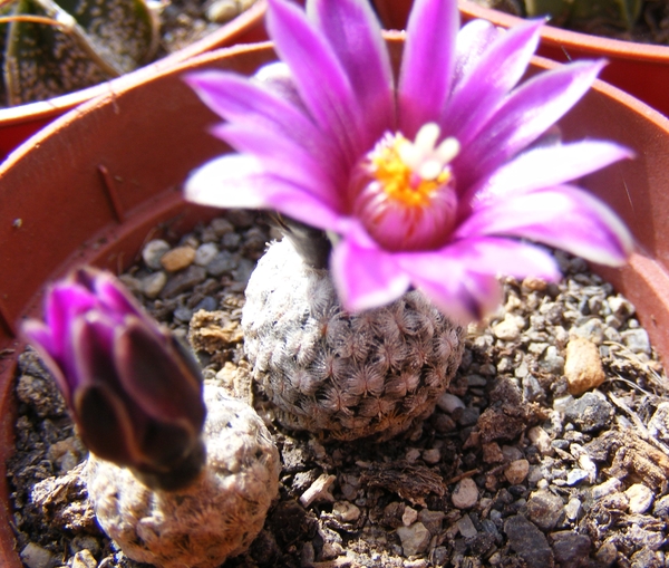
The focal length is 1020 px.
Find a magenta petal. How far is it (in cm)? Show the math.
Location: (556, 223)
Edge pixels: (474, 210), (630, 234)
Apparent size = √((630 - 474)² + (234 - 210)²) = 158 px
Real size ≈ 1.2 cm
Distance = focal length · real size / apparent size = 1020 · 1.2 / 158 = 7.7 cm
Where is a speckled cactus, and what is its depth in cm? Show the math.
Location: (342, 353)
Edge pixels: (244, 308), (438, 395)
Apparent size = √((438 - 244)² + (395 - 308)²) = 213 px
Real size ≈ 2.1 cm
Distance = focal length · real size / apparent size = 1020 · 2.1 / 213 = 10.1 cm
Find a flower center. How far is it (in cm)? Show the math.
Location: (408, 190)
Edge pixels: (397, 249), (424, 125)
Apparent size = √((424 - 397)² + (249 - 125)²) = 127 px
Real size ≈ 1.1 cm
Distance = focal length · real size / apparent size = 1020 · 1.1 / 127 = 8.8 cm
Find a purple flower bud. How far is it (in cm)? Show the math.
Location: (123, 377)
Edge pixels: (60, 281), (190, 480)
Apparent size = √((190 - 60)² + (480 - 281)²) = 238 px
Real size ≈ 1.8 cm
Distance = focal length · real size / apparent size = 1020 · 1.8 / 238 = 7.7 cm
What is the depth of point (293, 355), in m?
0.100
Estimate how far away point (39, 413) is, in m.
0.117
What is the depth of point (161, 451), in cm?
8.0
